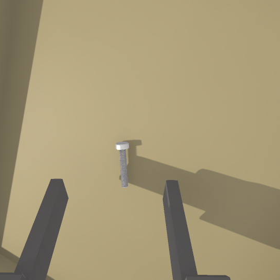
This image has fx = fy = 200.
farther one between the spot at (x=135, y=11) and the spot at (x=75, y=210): spot at (x=75, y=210)
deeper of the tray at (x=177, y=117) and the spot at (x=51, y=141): spot at (x=51, y=141)
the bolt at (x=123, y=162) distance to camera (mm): 142
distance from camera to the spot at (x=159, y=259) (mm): 160
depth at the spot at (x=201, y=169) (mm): 137
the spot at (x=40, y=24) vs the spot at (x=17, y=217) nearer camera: spot at (x=40, y=24)
